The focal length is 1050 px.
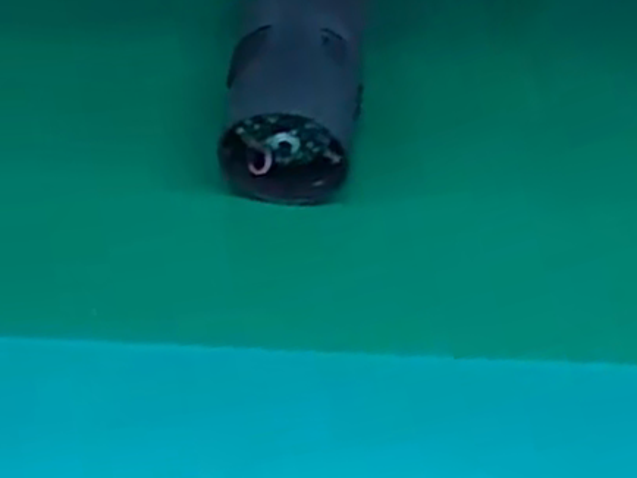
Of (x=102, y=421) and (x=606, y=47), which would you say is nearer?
(x=102, y=421)

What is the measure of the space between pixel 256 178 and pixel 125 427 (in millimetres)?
122

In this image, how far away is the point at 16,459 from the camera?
37.6 centimetres

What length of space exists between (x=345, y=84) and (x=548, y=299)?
0.35 metres

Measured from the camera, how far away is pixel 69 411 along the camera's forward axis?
390 mm

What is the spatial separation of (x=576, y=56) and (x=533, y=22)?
0.133ft

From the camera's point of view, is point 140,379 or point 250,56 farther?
point 250,56

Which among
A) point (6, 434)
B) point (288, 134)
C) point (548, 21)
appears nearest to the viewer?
point (6, 434)

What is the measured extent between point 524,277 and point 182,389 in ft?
1.33

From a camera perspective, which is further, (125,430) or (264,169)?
(264,169)

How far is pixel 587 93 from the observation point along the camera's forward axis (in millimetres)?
746

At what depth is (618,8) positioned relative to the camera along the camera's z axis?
28.71 inches

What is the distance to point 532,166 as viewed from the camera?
74.5 cm

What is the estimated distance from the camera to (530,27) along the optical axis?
72.6 cm

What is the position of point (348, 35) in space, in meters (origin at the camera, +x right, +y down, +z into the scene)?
(0.013, -0.088, 0.456)

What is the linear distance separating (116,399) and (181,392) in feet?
0.08

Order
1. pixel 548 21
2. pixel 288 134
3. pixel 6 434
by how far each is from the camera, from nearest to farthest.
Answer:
1. pixel 6 434
2. pixel 288 134
3. pixel 548 21

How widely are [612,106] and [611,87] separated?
0.55 inches

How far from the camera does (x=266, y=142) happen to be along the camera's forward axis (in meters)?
0.44

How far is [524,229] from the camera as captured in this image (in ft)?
2.44

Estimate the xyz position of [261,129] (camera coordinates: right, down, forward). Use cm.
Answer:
(-2.3, -4.5, 43.7)

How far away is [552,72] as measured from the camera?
0.74 m

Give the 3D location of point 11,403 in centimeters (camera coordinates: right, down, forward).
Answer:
(-11.3, 6.1, 39.1)
